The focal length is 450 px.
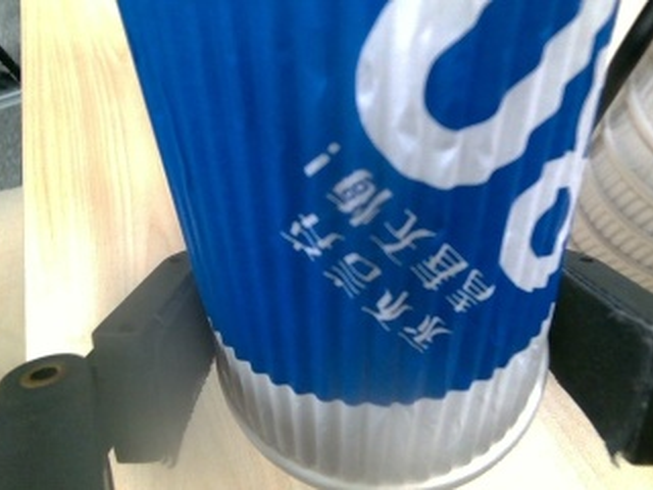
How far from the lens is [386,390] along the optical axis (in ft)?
0.209

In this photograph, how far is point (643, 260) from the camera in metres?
0.145

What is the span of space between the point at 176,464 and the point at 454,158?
195 mm

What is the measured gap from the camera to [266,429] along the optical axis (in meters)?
0.077

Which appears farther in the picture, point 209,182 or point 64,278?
point 64,278

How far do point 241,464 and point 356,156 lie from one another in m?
0.180

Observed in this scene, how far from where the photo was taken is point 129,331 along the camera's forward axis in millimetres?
65

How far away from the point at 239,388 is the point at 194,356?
0.035 feet

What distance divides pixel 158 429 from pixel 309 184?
0.048m

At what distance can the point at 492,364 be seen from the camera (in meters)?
0.065

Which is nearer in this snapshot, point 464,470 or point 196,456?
point 464,470

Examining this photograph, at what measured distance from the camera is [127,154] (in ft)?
0.880

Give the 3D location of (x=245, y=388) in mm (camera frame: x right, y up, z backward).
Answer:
(-13, -24, -74)

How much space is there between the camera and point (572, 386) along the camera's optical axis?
8.3 centimetres

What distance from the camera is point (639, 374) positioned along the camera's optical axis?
0.067 m

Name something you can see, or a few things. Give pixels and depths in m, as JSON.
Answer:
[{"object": "blue cup", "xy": [362, 205], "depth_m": 0.049}]

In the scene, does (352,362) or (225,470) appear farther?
(225,470)

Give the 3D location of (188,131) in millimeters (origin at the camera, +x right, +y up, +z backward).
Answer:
(-16, 13, -51)
